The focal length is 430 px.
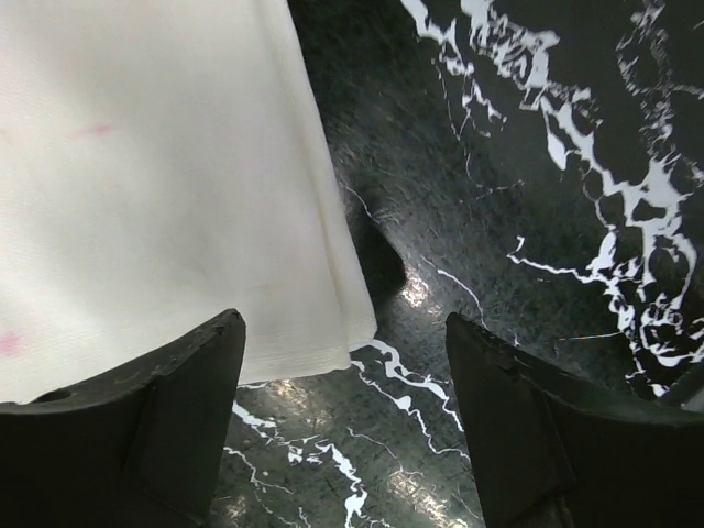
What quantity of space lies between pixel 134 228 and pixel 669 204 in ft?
0.73

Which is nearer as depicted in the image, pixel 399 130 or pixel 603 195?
pixel 399 130

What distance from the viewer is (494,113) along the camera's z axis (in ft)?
0.55

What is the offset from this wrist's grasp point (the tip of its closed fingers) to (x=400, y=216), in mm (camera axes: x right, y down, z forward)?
(21, -40, 22)

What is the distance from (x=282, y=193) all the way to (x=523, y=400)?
4.29 inches

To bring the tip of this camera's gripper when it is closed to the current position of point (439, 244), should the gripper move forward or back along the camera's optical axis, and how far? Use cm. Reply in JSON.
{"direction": "forward", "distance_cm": 2.8}

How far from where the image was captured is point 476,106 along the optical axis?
0.541ft

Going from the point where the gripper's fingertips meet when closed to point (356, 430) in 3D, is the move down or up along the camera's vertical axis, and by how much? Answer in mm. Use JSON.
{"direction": "down", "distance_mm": 54}

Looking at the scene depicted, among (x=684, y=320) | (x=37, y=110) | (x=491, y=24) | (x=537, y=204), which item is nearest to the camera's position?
(x=37, y=110)

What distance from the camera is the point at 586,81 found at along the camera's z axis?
17.0cm

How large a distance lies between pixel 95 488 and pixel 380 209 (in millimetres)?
128

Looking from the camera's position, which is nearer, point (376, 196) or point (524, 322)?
point (376, 196)

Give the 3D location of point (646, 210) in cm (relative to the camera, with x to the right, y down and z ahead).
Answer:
(13.1, -2.6, 19.0)

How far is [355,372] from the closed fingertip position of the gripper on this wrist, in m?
0.04

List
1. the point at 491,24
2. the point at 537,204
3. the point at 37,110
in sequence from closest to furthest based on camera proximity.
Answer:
the point at 37,110, the point at 491,24, the point at 537,204

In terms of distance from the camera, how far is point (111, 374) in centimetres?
8.8

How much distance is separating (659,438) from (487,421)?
0.06 m

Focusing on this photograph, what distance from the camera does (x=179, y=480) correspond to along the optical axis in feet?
0.31

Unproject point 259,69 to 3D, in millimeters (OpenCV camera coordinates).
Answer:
(-32, -68, 146)

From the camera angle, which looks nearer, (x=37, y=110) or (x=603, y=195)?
(x=37, y=110)

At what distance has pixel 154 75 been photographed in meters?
0.14

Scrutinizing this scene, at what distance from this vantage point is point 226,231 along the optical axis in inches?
6.22

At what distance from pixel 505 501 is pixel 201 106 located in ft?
0.48

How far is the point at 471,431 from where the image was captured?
0.12 m

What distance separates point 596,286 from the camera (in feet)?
0.64

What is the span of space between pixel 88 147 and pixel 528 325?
0.617 ft

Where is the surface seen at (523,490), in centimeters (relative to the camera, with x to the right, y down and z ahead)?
(3.3, 4.4, 8.4)
